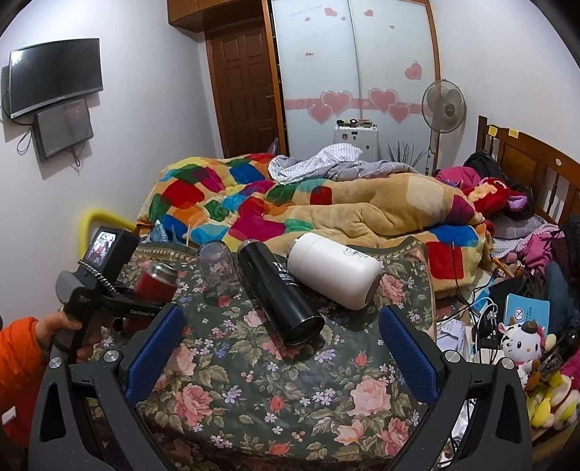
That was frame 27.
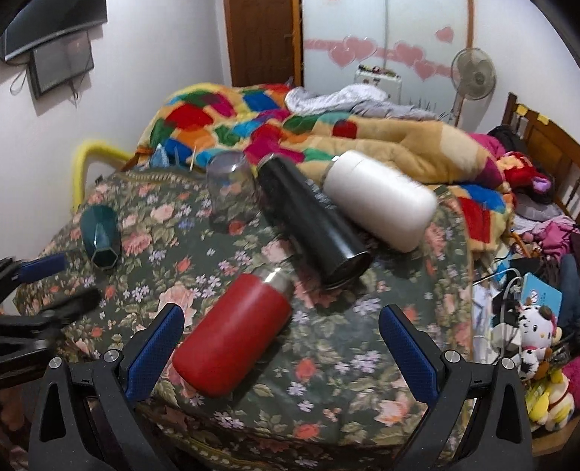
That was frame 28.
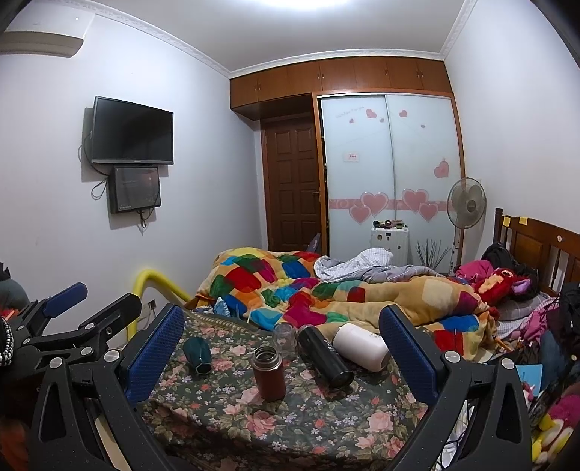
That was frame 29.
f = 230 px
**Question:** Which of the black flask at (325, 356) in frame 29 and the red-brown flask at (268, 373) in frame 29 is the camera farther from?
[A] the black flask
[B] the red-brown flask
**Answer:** [A]

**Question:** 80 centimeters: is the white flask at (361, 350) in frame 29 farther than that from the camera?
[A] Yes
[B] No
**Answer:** [B]

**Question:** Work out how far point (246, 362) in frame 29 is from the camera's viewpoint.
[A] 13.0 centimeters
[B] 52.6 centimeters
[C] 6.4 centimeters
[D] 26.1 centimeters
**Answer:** [B]

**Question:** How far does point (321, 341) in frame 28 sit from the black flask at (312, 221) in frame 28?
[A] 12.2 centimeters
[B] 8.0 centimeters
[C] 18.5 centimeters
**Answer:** [A]

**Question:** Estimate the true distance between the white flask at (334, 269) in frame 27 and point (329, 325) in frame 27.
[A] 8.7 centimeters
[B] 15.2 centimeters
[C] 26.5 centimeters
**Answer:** [A]

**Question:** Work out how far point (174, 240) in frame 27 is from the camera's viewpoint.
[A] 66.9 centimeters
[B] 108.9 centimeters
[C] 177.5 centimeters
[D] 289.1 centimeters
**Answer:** [A]

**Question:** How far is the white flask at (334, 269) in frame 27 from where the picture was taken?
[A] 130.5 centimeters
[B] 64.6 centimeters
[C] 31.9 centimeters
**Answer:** [C]

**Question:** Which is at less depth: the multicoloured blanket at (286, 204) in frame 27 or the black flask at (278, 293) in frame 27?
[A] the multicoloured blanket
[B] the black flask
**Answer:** [B]

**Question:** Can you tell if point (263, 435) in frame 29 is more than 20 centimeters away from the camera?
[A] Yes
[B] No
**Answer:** [A]

